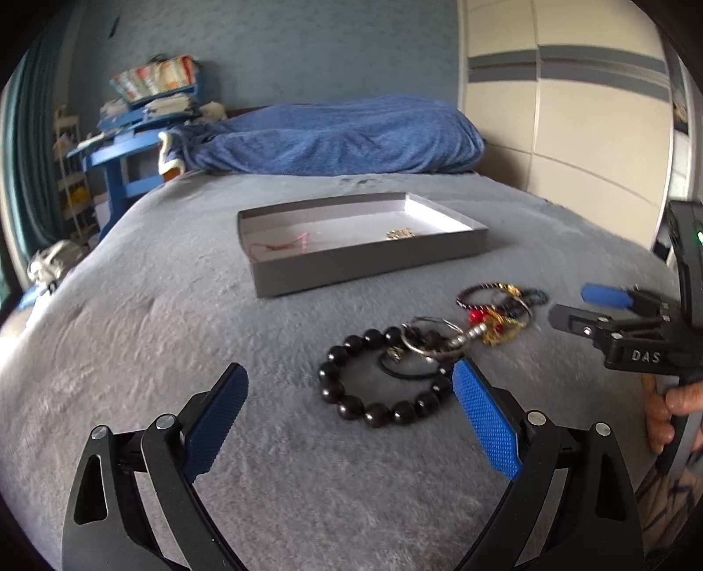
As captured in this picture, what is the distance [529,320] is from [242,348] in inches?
9.62

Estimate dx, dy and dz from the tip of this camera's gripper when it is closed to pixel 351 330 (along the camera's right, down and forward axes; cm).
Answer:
(0.1, -0.5, 7.1)

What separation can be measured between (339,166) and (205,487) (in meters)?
1.046

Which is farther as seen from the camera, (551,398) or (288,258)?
(288,258)

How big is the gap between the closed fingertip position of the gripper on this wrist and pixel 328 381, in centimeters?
2.9

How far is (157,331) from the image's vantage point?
18.6cm

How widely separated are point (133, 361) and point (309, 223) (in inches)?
12.22

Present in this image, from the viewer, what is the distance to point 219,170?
0.883m

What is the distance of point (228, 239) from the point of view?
35.7 centimetres

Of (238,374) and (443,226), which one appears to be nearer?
(238,374)

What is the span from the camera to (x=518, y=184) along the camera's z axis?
1392 millimetres

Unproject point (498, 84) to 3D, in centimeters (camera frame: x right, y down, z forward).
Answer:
(102.2, -143.3, 125.7)

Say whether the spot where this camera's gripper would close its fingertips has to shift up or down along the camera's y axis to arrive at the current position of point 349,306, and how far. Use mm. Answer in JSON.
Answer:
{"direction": "up", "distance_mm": 21}

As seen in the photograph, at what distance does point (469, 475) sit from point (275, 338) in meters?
0.156

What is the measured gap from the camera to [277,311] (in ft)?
0.721

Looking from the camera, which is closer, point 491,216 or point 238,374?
point 238,374

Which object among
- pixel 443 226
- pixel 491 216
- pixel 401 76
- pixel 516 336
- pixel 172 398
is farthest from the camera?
pixel 401 76

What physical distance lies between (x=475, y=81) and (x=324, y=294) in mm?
2254

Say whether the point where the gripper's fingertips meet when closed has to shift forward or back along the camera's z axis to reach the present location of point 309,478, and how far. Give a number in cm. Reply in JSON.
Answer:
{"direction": "back", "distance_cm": 2.6}

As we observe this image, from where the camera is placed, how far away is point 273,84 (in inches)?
53.03

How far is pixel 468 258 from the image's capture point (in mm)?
317

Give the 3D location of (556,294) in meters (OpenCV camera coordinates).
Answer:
(0.237, 0.005, 0.249)

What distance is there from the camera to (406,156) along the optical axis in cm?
97.6

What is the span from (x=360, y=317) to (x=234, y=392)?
133 millimetres

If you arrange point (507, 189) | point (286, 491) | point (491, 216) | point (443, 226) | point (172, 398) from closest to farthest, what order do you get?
1. point (286, 491)
2. point (172, 398)
3. point (443, 226)
4. point (491, 216)
5. point (507, 189)

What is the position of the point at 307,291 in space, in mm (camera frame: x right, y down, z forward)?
(-40, 1, 246)

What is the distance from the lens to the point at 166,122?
931mm
